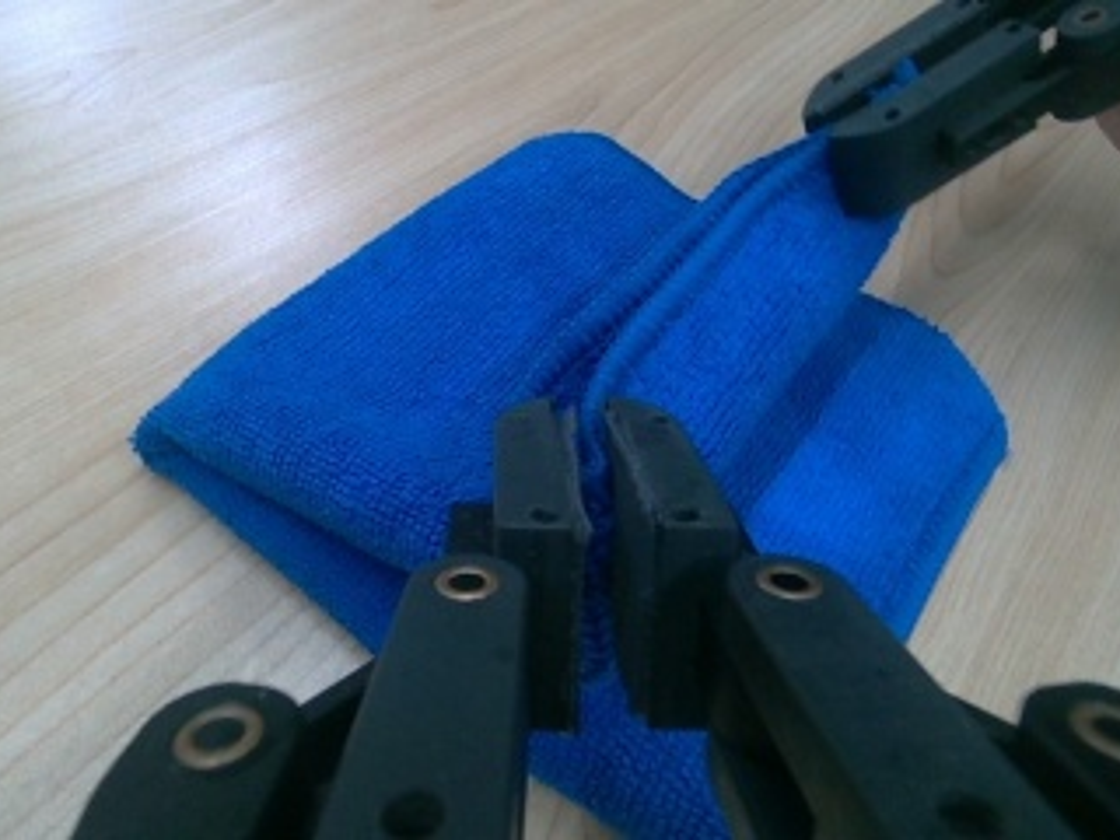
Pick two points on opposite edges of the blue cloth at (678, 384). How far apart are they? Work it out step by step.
Physical size ≈ 18.8 cm
Opposite edges: (168, 398), (973, 376)
Apparent size = √((973 - 168)² + (398 - 376)²) = 805 px
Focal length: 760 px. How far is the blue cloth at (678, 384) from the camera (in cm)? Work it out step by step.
Distance from the camera = focal length × physical size / apparent size = 760 × 18.8 / 805 = 17.7 cm
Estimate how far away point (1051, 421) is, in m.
0.197
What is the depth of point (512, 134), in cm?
26.1
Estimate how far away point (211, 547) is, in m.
0.158
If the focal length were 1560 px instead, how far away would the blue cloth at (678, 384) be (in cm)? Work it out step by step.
Distance from the camera = focal length × physical size / apparent size = 1560 × 18.8 / 805 = 36.4 cm
